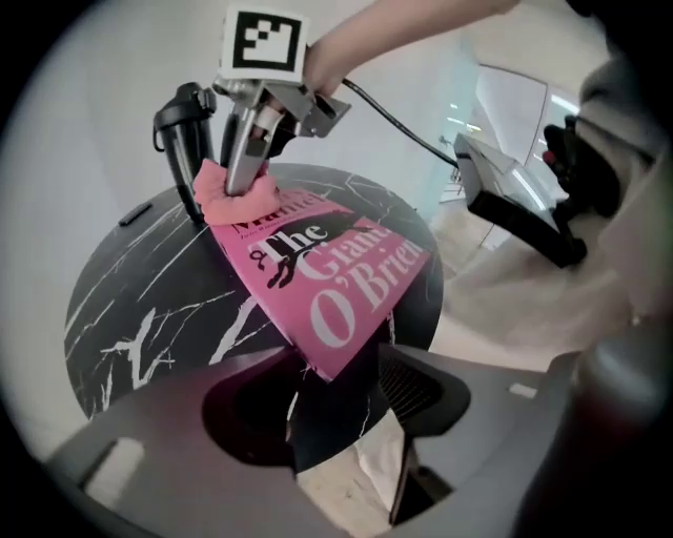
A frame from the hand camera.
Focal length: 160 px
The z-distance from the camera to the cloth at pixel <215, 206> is 14.5 cm.
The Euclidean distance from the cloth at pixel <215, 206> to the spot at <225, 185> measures 2.7 cm.
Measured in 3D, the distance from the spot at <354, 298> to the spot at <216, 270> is 15.2 cm.
